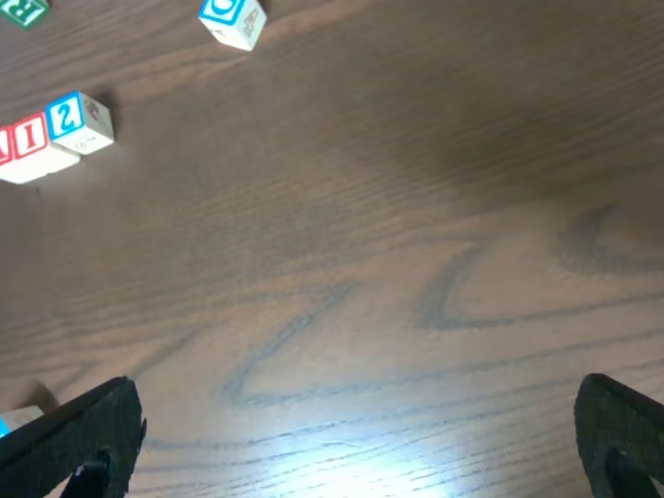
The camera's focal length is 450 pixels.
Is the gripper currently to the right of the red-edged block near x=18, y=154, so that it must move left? Yes
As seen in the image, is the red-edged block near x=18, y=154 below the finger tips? No
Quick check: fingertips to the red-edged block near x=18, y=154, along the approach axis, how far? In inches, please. Approximately 9 inches
